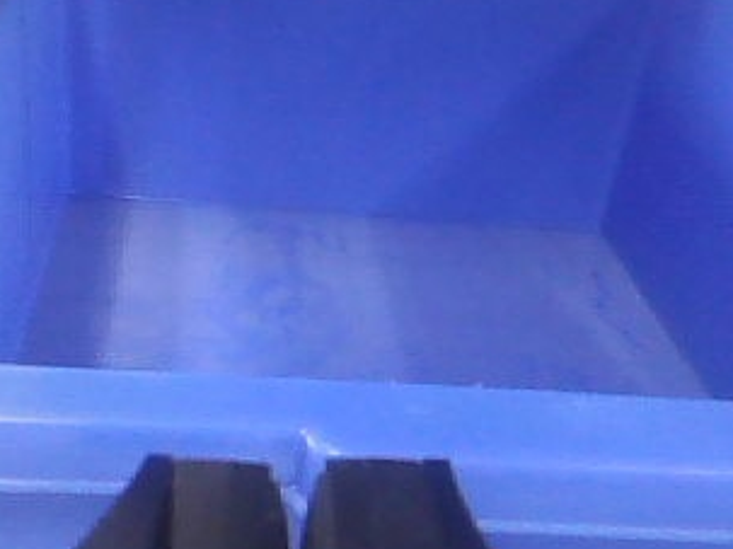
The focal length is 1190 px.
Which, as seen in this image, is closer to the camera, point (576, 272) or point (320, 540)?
point (320, 540)

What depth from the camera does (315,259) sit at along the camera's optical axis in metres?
0.606

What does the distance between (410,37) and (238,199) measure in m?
0.126

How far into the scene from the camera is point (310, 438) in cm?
19.6

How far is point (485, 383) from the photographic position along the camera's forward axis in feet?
1.717

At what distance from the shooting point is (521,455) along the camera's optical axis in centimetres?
20.0

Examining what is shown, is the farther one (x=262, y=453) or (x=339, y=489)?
(x=262, y=453)

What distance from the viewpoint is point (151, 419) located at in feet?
0.635

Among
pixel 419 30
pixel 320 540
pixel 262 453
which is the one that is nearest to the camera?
pixel 320 540

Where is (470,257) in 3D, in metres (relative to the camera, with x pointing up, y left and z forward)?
(0.009, -0.054, 0.631)

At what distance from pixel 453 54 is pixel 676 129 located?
118 mm

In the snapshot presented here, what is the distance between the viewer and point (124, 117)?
0.623 metres

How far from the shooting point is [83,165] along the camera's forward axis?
2.065 ft

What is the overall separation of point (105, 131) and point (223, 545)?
21.49 inches

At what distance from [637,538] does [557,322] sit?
377 mm

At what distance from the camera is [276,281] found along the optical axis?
58.2cm

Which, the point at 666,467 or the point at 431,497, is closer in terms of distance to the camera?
the point at 431,497

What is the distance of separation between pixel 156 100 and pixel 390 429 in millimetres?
452

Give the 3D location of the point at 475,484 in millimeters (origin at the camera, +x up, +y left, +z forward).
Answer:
(-34, -18, 199)

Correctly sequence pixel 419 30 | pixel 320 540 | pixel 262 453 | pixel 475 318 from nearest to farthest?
pixel 320 540
pixel 262 453
pixel 475 318
pixel 419 30

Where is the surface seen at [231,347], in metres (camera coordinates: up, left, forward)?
(-0.032, 0.059, 0.523)

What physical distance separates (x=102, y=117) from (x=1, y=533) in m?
0.441

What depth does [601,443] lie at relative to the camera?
205 mm
